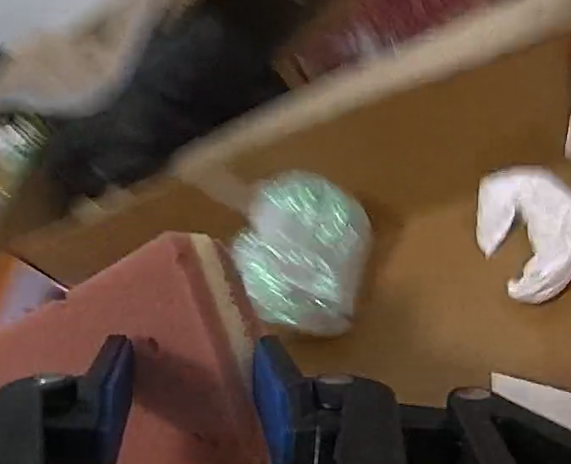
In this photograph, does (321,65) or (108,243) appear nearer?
(108,243)

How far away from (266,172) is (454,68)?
0.097 m

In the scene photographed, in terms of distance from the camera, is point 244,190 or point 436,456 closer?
point 436,456

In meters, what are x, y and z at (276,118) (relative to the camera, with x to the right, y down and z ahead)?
(-0.005, -0.067, 0.370)

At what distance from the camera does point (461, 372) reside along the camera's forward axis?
23.2 centimetres

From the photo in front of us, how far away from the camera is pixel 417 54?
1.123 ft

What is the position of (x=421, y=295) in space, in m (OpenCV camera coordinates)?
(0.059, 0.027, 0.265)

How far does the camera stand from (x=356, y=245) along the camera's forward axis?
259 mm

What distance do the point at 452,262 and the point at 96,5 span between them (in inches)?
29.37

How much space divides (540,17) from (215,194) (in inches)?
7.98

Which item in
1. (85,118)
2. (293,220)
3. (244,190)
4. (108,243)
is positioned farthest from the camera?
(85,118)

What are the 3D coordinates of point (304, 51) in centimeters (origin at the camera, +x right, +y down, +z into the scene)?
(1.6, -13.1, 44.9)

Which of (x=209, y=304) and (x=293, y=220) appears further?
(x=293, y=220)

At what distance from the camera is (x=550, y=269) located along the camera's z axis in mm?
222

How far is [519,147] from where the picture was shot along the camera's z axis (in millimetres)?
261

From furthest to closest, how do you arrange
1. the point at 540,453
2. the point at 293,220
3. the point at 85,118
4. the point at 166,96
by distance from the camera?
the point at 85,118 → the point at 166,96 → the point at 293,220 → the point at 540,453

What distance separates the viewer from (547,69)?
0.234 metres

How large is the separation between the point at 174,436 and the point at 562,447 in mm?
94

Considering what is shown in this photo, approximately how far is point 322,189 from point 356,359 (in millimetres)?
72

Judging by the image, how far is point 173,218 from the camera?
1.013ft

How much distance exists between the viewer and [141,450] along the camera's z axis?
14.6 centimetres

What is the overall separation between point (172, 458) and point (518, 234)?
6.97 inches

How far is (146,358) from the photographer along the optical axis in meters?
0.146
